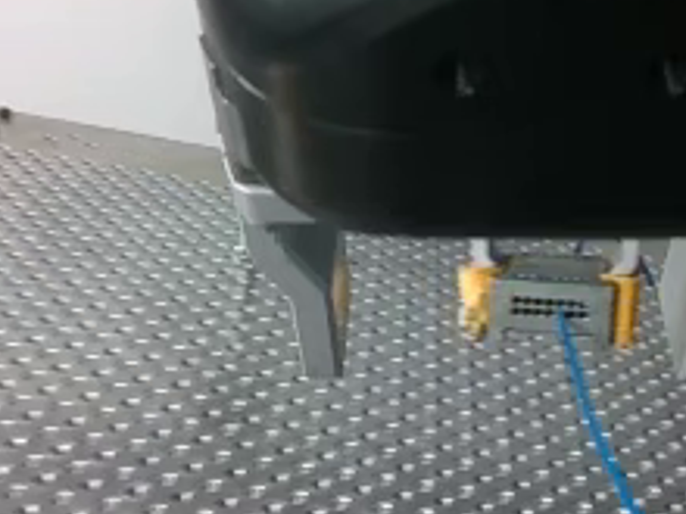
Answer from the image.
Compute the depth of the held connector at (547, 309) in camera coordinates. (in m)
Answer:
0.337
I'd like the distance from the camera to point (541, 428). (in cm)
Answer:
51.2
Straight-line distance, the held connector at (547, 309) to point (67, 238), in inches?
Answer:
14.8
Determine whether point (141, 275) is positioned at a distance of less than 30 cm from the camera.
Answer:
nope
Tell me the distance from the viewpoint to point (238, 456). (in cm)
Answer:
46.3
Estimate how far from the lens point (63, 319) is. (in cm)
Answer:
54.3
